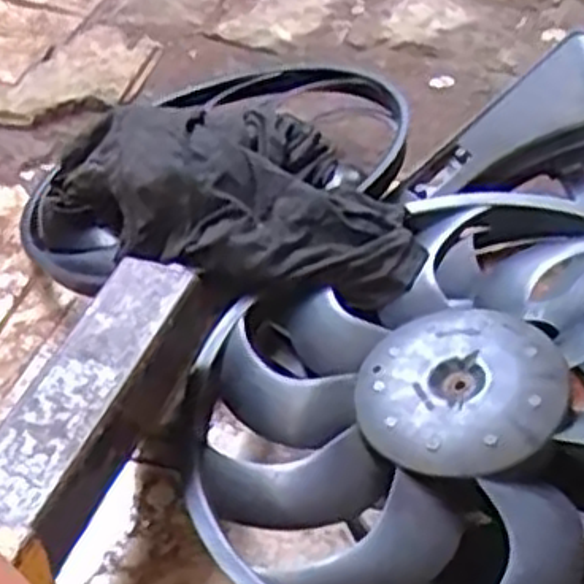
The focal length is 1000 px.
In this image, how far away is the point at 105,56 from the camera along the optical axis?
48.08 inches

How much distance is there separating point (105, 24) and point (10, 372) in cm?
58.8

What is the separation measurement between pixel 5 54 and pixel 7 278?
37.1 cm

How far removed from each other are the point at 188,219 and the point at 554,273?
37.2 cm

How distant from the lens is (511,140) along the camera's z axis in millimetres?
957

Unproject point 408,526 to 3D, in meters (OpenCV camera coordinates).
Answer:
(0.076, 0.153, 0.650)

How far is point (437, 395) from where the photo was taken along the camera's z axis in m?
0.697

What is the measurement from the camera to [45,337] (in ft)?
3.028

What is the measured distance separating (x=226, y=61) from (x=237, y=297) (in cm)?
51.0

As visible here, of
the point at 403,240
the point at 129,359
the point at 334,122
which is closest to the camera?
the point at 129,359

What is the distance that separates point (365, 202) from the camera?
840 millimetres

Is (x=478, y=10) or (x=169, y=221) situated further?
(x=478, y=10)

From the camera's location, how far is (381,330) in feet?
2.514

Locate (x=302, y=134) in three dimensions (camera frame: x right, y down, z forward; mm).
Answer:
(9, -142, 906)

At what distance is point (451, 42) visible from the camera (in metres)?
1.252

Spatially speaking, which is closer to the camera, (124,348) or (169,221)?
(124,348)

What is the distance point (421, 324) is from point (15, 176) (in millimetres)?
551

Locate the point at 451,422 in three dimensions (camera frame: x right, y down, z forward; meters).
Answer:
(0.108, 0.089, 0.675)

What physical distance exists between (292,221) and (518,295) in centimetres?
19.5

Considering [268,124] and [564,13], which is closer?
[268,124]

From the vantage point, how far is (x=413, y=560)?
0.641 metres

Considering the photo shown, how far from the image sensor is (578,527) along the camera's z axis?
0.642 m

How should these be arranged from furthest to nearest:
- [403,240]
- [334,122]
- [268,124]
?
[334,122] > [268,124] > [403,240]
